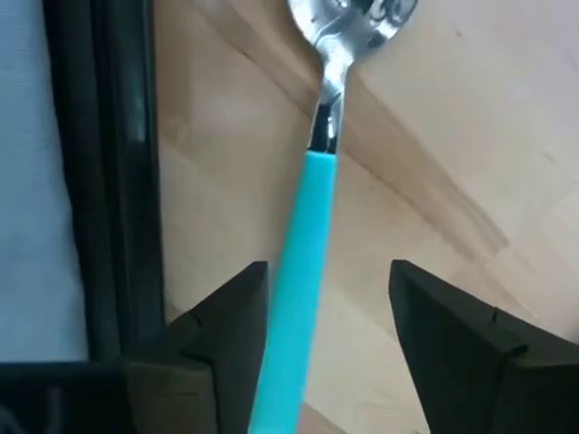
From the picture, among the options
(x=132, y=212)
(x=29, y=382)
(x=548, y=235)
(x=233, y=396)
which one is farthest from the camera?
(x=548, y=235)

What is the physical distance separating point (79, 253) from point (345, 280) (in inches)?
3.57

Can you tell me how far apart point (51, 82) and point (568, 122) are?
0.531 ft

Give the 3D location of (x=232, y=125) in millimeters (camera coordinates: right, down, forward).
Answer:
(-18, -29, 128)

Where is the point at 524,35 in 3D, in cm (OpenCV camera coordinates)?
(7.3, -5.7, 11.9)

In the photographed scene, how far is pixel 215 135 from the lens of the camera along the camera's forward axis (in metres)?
0.129

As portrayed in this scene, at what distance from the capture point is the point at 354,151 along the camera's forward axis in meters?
0.130

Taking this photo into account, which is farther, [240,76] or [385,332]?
[385,332]

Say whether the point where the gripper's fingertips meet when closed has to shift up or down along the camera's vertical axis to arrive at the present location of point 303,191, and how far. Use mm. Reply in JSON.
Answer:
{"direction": "up", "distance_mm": 26}

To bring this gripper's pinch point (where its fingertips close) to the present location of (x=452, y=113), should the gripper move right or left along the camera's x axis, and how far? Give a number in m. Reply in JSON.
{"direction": "right", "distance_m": 0.039}

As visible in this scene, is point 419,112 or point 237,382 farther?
point 419,112

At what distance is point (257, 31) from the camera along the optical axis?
0.392ft

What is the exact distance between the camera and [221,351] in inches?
2.44

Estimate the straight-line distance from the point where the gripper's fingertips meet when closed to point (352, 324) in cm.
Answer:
4.7

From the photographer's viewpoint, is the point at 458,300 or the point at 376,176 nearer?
the point at 458,300

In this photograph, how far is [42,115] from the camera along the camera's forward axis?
0.377ft

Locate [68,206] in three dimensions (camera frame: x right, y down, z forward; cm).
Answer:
(-6.8, -0.3, 12.2)

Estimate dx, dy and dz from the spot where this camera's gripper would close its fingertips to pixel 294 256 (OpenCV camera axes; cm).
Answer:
(-1.2, -0.6, 1.7)

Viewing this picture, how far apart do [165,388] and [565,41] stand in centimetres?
14.6

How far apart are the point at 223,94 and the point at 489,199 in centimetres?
9.7

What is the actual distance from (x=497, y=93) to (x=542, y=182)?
0.036m

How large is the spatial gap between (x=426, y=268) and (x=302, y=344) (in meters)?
0.053

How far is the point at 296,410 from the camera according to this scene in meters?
0.141

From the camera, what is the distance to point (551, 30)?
11.8 centimetres

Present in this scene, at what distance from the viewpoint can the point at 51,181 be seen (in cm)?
12.0

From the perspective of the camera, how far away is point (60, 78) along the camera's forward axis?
0.374 feet

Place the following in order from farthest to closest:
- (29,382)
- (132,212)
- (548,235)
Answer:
1. (548,235)
2. (132,212)
3. (29,382)
